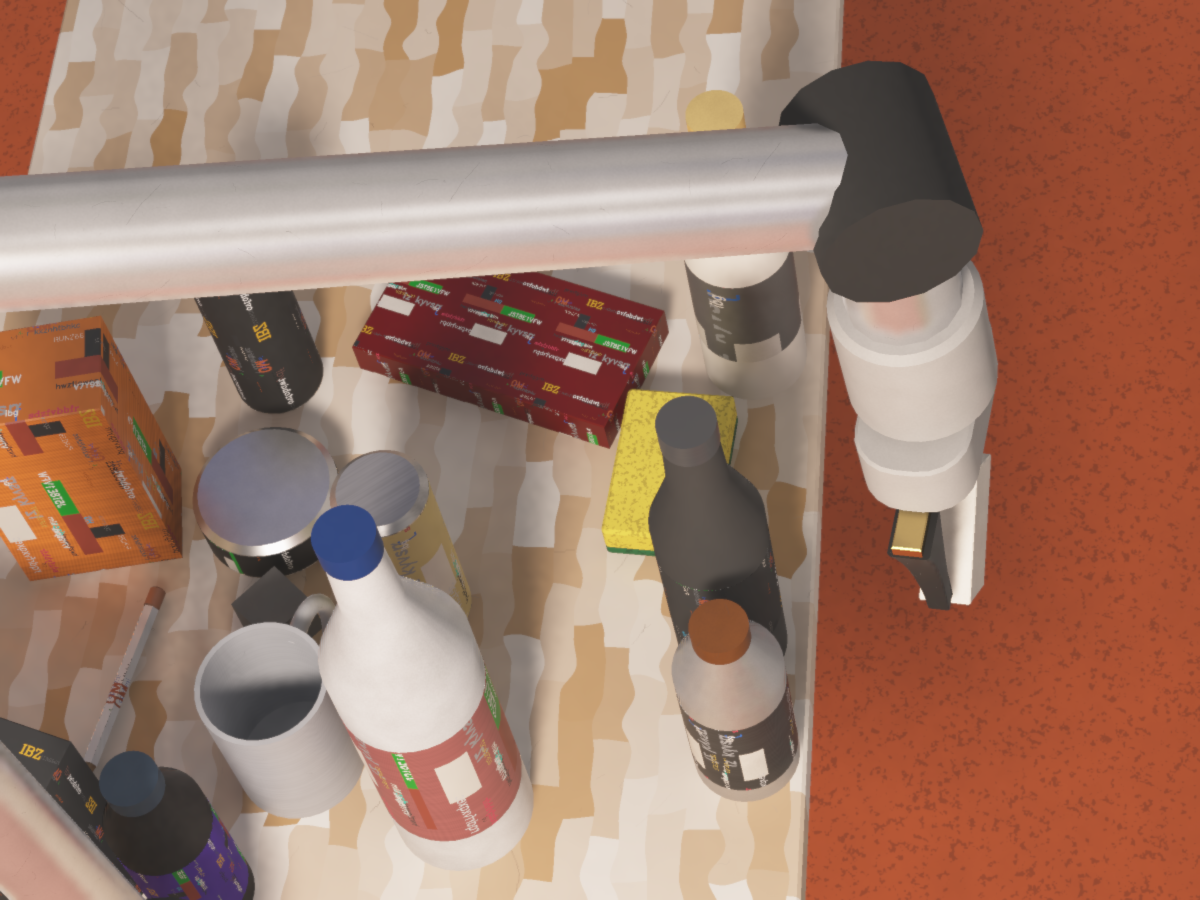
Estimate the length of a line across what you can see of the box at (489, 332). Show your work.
Real span ~ 16.8 cm
Edges: (381, 297), (643, 382)
Span in the image = sqrt((643 - 381)**2 + (382 - 297)**2) = 275 px
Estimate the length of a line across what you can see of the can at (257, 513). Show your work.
Real span ~ 8.8 cm
Edges: (244, 574), (278, 427)
Span in the image = sqrt((278 - 244)**2 + (574 - 427)**2) = 151 px
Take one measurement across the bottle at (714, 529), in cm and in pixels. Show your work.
Real span ~ 5.8 cm
Edges: (652, 541), (766, 520)
Span in the image = sqrt((766 - 652)**2 + (541 - 520)**2) = 116 px
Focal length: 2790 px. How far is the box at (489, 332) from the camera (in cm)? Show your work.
Depth = focal length * real span / span in the image = 2790 * 16.8 / 275 = 170.4 cm
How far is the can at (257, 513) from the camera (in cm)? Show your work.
Depth = focal length * real span / span in the image = 2790 * 8.8 / 151 = 162.6 cm
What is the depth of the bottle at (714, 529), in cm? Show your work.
Depth = focal length * real span / span in the image = 2790 * 5.8 / 116 = 139.5 cm
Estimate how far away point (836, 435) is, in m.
2.695
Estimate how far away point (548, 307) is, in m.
1.638
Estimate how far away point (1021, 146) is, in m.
2.840
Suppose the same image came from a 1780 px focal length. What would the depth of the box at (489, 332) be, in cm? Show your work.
Depth = focal length * real span / span in the image = 1780 * 16.8 / 275 = 108.7 cm
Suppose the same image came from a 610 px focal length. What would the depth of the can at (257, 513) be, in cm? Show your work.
Depth = focal length * real span / span in the image = 610 * 8.8 / 151 = 35.5 cm
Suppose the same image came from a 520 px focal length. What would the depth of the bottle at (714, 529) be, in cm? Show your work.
Depth = focal length * real span / span in the image = 520 * 5.8 / 116 = 26.0 cm
